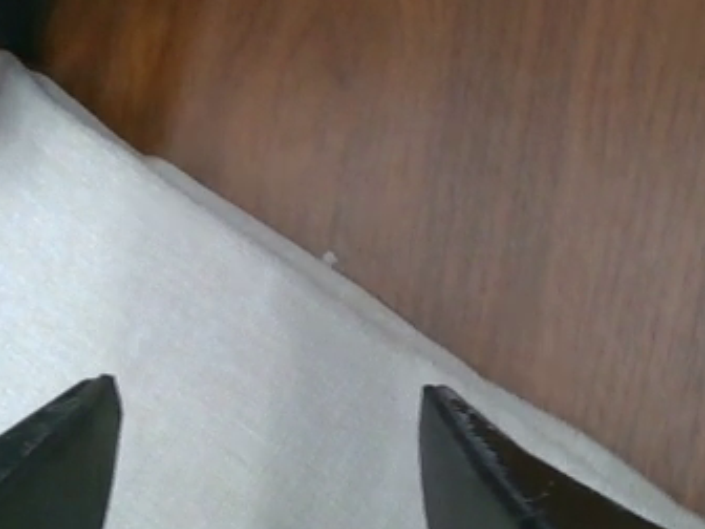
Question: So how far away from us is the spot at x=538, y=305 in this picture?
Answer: About 8.7 inches.

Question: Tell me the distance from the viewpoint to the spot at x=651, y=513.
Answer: Around 8.1 inches.

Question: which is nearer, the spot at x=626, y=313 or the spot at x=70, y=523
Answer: That would be the spot at x=70, y=523.

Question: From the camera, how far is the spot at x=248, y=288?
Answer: Looks like 8.8 inches.

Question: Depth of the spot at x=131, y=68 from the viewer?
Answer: The camera is 9.6 inches from the spot at x=131, y=68.

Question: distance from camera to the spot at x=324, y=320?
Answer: 8.6 inches, roughly.

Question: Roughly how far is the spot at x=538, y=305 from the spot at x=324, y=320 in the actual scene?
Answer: Just about 2.2 inches.

